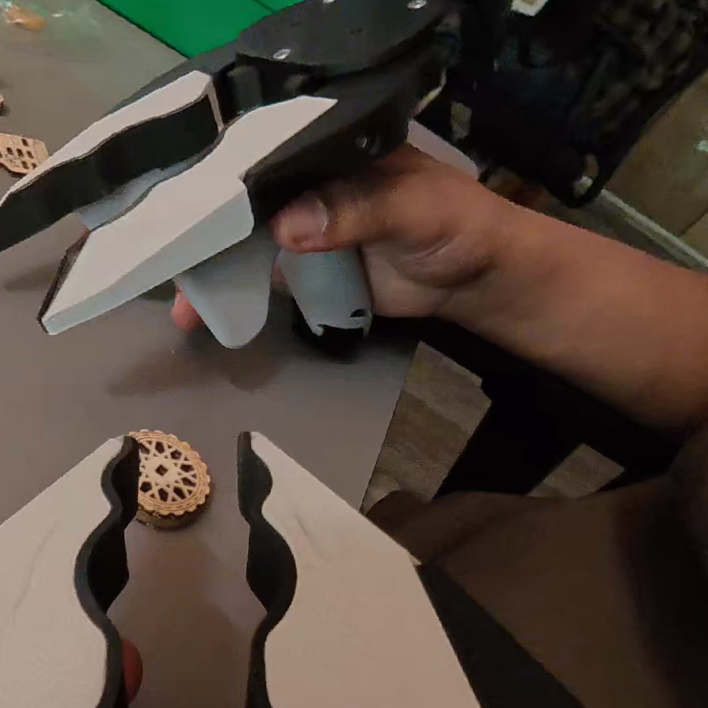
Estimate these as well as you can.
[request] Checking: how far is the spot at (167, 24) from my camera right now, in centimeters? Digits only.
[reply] 46
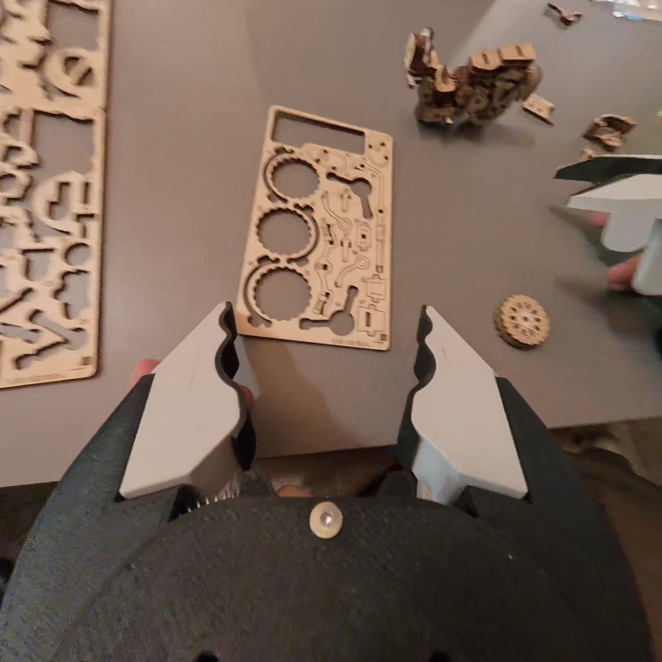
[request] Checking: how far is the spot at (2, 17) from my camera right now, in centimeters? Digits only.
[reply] 18
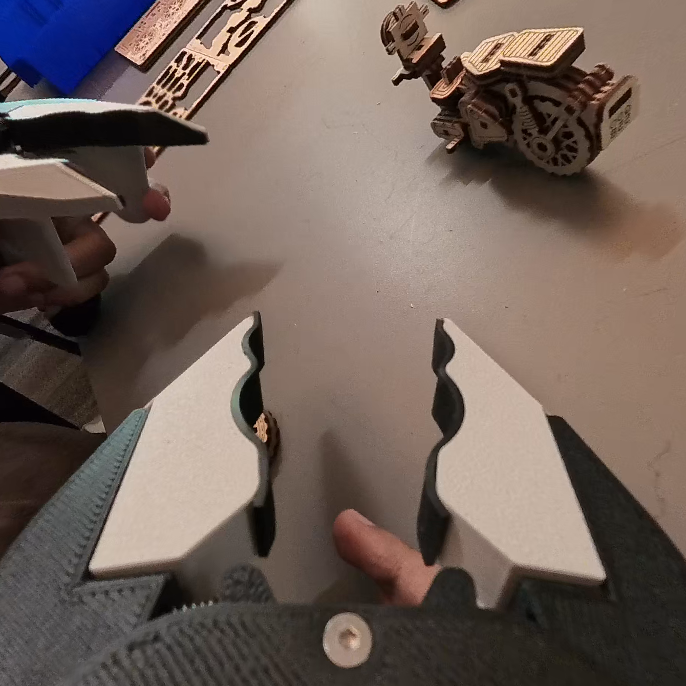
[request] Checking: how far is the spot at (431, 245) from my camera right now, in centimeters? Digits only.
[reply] 18
